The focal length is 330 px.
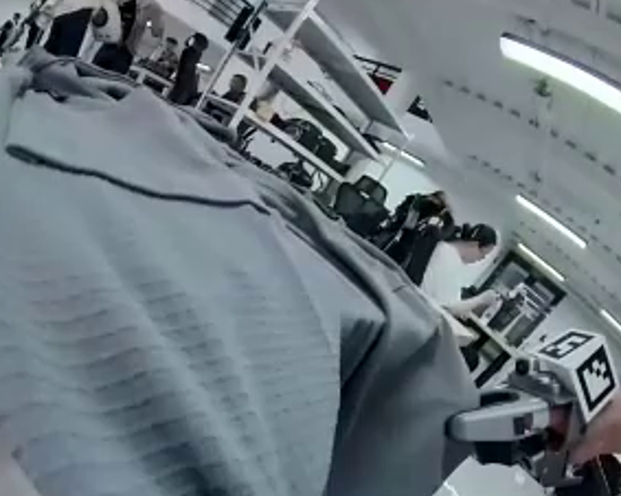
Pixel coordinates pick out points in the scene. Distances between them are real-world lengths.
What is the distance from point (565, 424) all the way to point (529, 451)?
50mm

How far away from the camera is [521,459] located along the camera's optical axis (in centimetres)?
27.9

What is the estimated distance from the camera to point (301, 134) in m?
3.105

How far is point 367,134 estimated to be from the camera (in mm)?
3793

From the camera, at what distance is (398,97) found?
4083 mm

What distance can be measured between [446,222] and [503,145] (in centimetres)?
320.2

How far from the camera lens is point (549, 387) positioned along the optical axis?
27.7 cm

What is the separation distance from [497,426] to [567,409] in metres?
0.079

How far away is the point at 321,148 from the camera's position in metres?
3.392

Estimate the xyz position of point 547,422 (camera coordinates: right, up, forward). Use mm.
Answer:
(243, -153, 261)

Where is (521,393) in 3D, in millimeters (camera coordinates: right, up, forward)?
(231, -139, 300)

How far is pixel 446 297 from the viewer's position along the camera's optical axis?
75.92 inches

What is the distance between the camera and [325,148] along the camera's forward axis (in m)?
3.438
